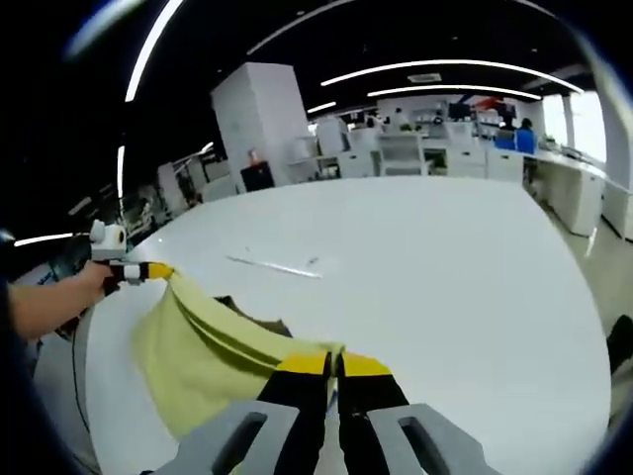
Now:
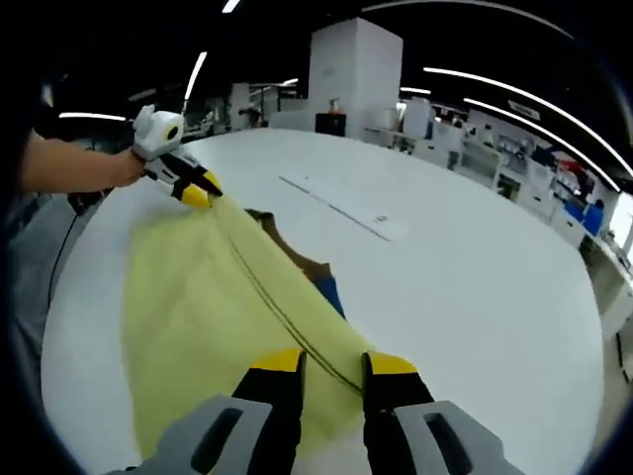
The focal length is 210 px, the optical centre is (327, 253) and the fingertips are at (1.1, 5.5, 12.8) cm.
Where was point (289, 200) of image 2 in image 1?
[241, 276]
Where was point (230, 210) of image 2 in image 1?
[199, 297]
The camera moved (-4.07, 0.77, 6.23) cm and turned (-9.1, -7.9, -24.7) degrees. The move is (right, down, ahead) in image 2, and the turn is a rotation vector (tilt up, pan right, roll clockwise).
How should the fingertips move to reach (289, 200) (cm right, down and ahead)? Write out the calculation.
Match in image 1: (241, 276)
Lens distortion: too large to triangulate
Estimated depth ≈ 31.5 cm
Right of the camera ≈ -5.9 cm
Down from the camera ≈ -8.3 cm
From the fingertips = (right, down, depth) − fingertips = (-5.9, -8.3, 31.5) − (1.1, 5.5, 12.8) = (-7.0, -13.8, 18.7) cm
Between the fingers? no
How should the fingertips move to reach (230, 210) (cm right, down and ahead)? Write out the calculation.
Match in image 1: (199, 297)
Lens distortion: too large to triangulate
Estimated depth ≈ 25.3 cm
Right of the camera ≈ -12.7 cm
Down from the camera ≈ -5.8 cm
From the fingertips = (right, down, depth) − fingertips = (-12.7, -5.8, 25.3) − (1.1, 5.5, 12.8) = (-13.8, -11.3, 12.5) cm
Between the fingers? no
